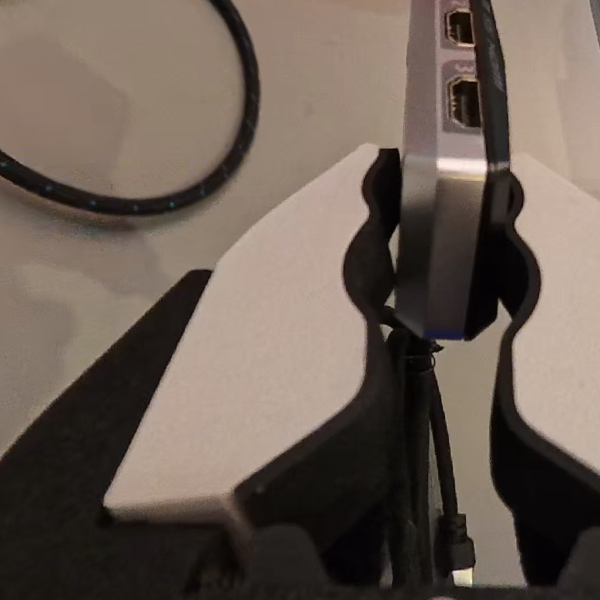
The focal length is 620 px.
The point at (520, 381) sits 2.9 in from the camera.
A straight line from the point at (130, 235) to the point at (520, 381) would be 8.3 in long.
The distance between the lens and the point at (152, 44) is 10.9 in.
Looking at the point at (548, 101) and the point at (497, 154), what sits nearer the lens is the point at (497, 154).
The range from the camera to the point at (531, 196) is 4.0 in.
